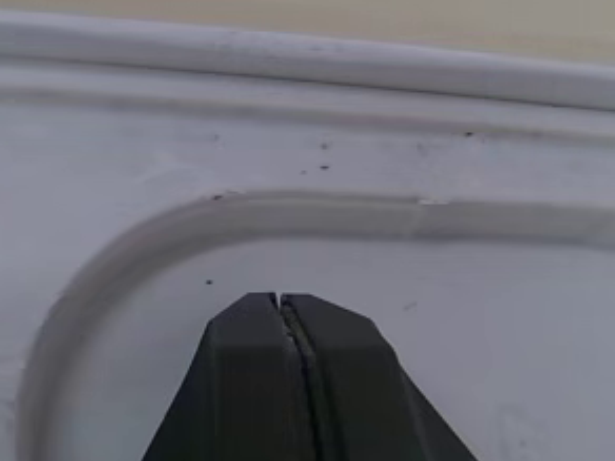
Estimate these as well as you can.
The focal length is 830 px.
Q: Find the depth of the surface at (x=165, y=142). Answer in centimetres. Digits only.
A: 10.7
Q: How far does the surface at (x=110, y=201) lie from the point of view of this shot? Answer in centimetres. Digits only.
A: 10.1
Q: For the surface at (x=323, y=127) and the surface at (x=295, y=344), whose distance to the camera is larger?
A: surface at (x=323, y=127)
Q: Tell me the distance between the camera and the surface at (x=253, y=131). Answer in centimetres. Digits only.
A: 11.1
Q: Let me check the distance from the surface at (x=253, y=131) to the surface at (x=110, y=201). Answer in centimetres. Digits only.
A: 2.2
